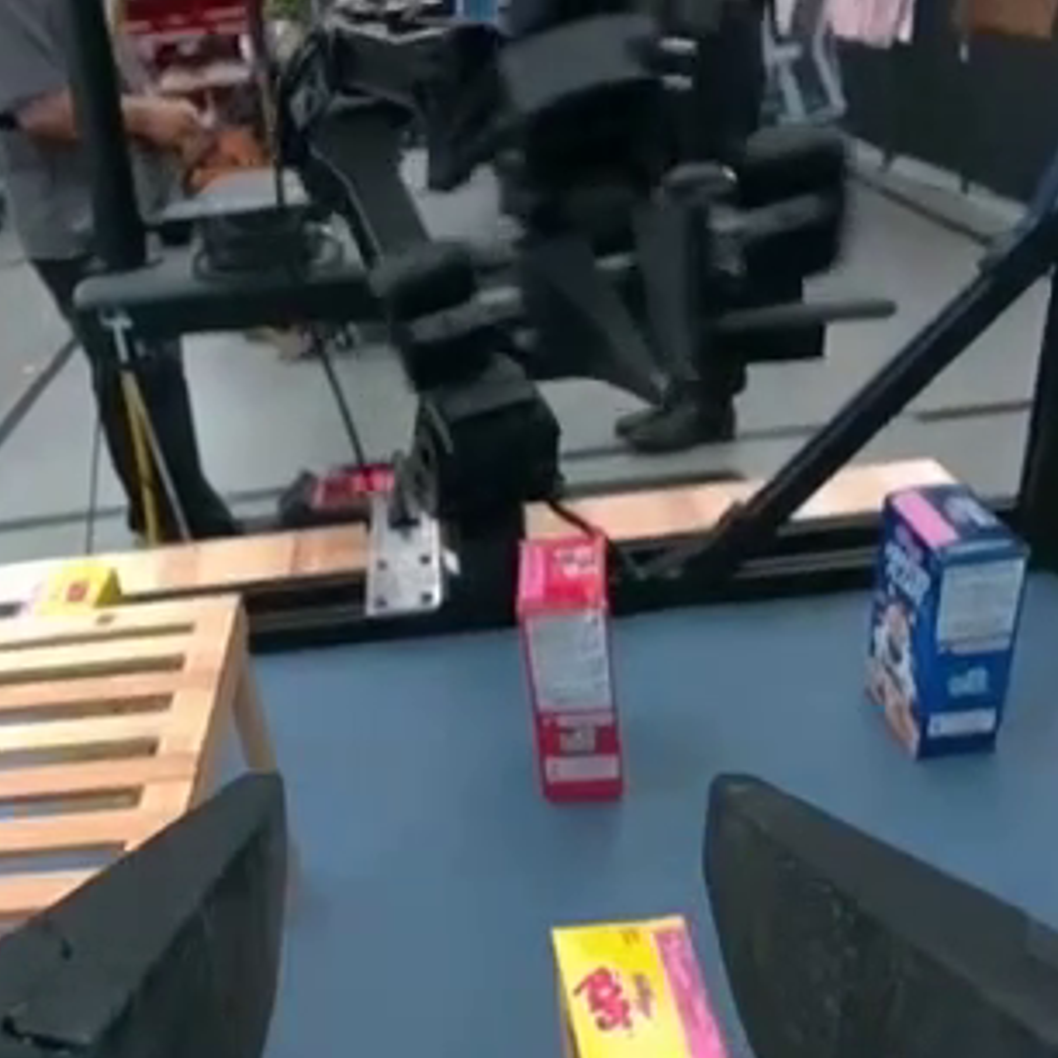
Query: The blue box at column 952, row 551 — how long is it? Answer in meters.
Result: 0.14
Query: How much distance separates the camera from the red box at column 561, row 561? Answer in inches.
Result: 22
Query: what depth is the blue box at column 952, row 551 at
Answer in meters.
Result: 0.52
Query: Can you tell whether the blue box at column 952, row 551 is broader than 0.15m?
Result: No
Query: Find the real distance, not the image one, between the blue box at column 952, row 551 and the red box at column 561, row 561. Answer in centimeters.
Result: 18
